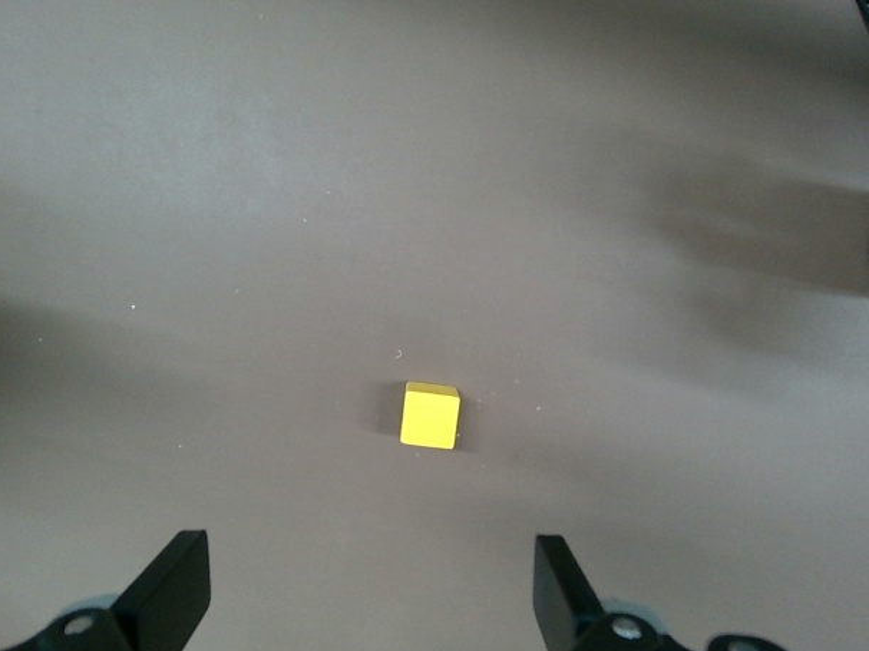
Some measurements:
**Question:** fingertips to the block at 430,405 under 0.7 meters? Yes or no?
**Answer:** yes

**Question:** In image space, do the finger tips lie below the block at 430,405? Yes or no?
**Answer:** yes

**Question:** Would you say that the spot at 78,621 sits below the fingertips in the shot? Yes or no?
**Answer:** yes

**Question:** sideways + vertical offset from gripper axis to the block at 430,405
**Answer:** right: 0.030 meters and down: 0.033 meters

